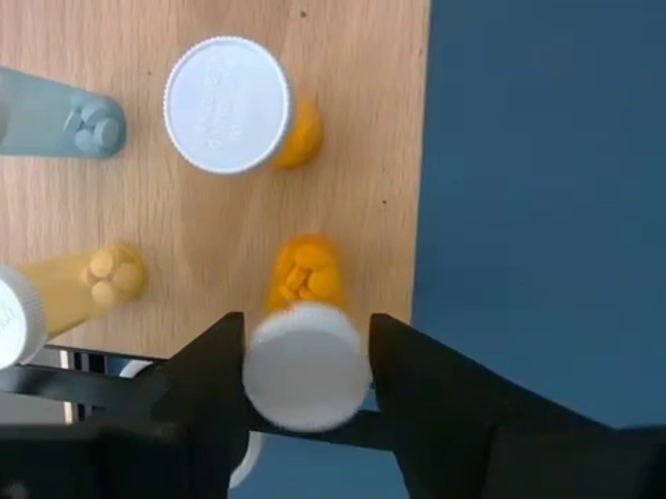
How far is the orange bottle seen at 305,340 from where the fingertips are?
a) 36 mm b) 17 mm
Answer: b
